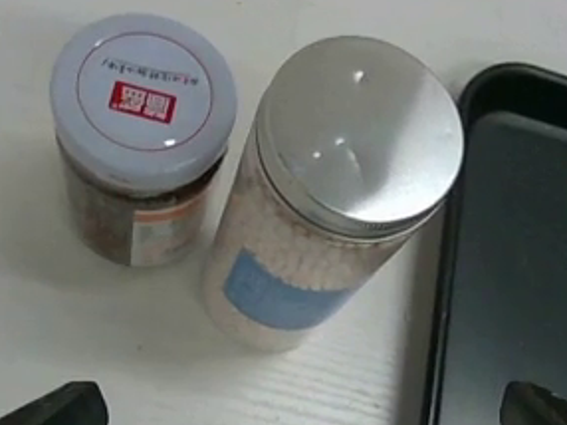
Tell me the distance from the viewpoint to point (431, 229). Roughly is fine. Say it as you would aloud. thirty-eight centimetres
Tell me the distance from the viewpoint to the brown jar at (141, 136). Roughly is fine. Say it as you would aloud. twenty-six centimetres
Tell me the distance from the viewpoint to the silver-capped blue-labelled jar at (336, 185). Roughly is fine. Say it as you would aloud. twenty-one centimetres
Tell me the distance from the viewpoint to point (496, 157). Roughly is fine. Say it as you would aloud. forty centimetres
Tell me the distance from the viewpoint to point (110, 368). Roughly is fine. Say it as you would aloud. thirty-two centimetres
